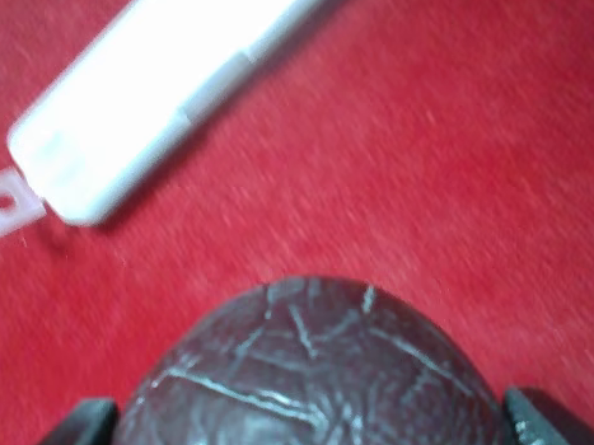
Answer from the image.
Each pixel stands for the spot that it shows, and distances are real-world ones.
How distant is the point at (513,129) from the point at (476,74)?
Just about 0.019 meters.
How distant is the point at (55,331) from the point at (506,256)?
Just about 0.142 meters.
How distant is the point at (160,117) from the point at (486,294)?
Just about 0.108 meters.
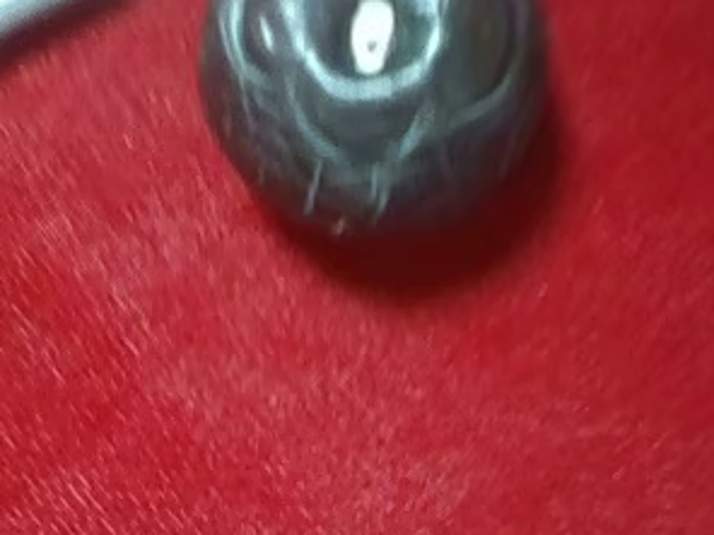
How distant is the point at (703,196) from the point at (199,297)?
Just about 0.094 meters.
How distant is the point at (273,148) from the point at (652,39)?
Just about 0.083 meters.
How distant is the point at (107,172) from the point at (382,463)?
Just about 0.075 meters.
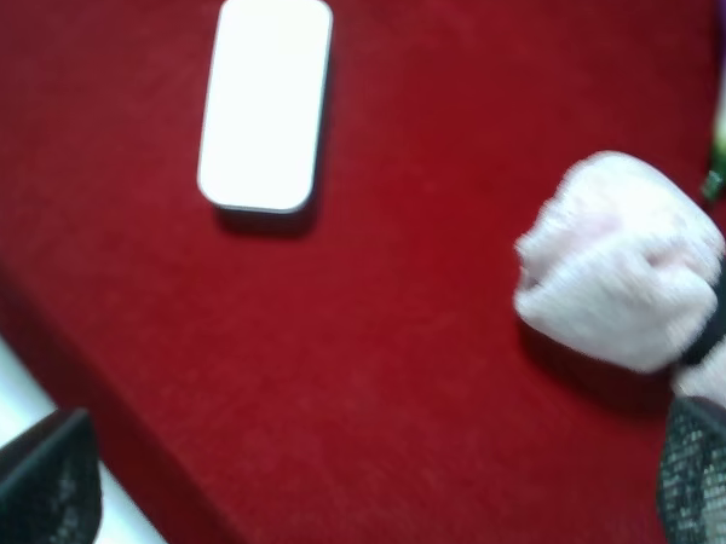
How distant is the point at (349,98) from the point at (560,243)?
Just about 0.161 meters.
How distant is the point at (272,158) from the point at (157,412)?
Just about 0.154 meters.
How distant is the point at (713,266) from the point at (260,526)?
Just about 0.263 meters.
